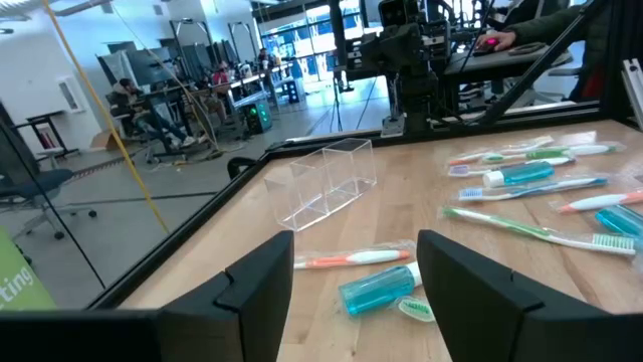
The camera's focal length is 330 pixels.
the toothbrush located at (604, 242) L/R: right
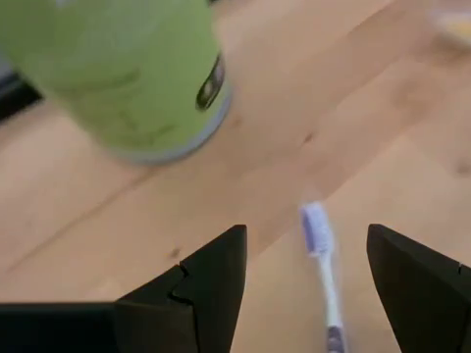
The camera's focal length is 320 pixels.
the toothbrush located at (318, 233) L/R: right
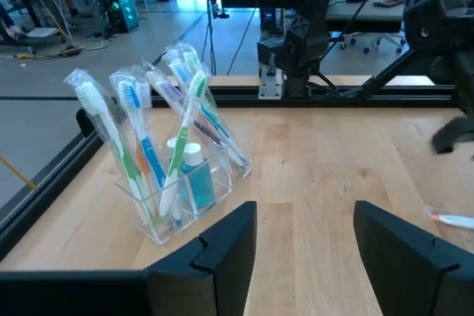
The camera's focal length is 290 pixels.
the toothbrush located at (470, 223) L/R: right
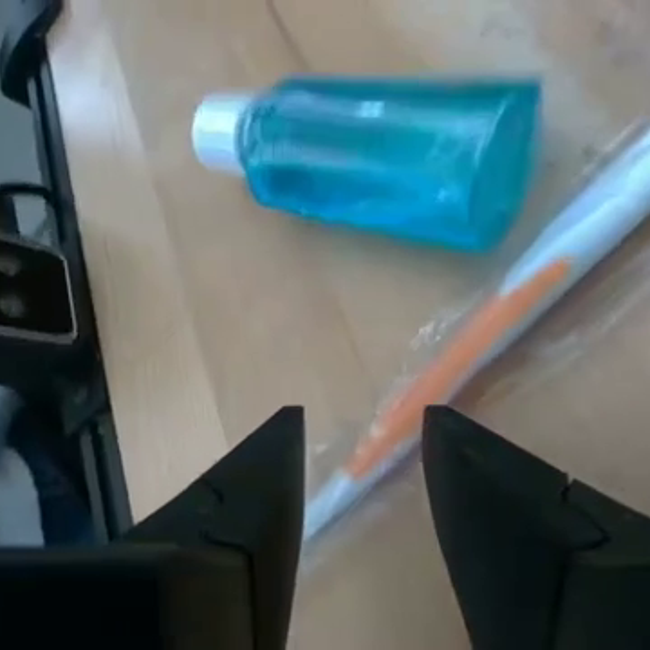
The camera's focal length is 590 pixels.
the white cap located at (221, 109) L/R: left
